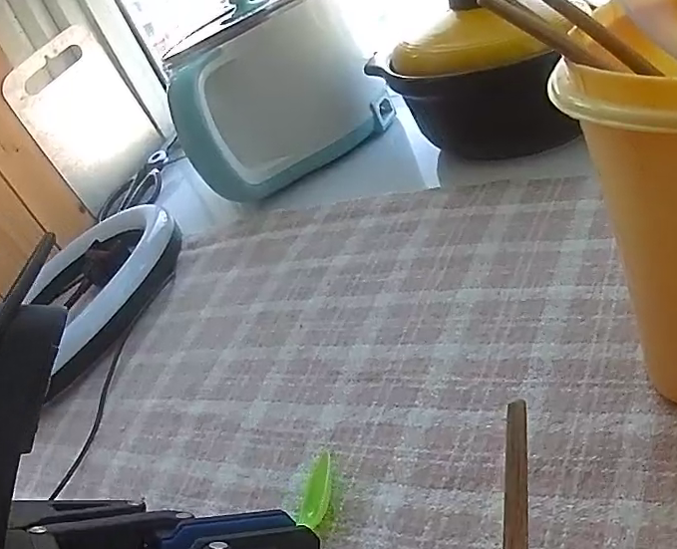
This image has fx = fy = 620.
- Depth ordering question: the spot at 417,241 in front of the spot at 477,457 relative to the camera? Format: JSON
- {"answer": false}
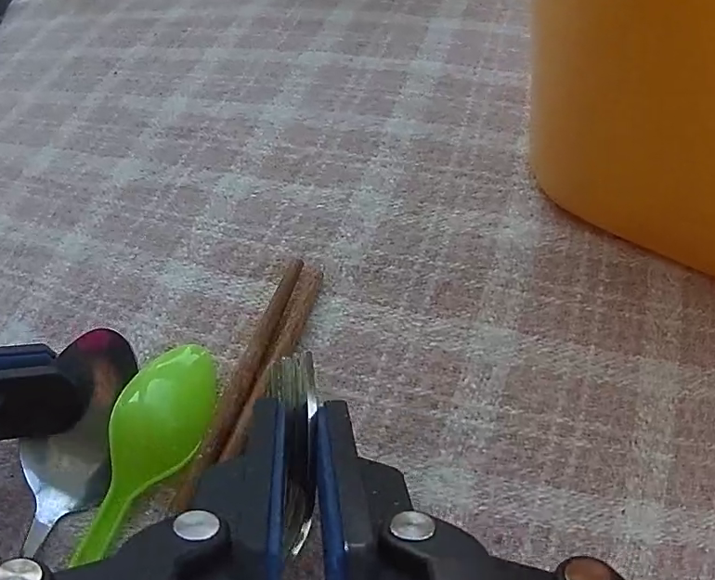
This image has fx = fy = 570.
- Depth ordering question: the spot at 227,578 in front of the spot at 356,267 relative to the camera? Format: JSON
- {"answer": true}
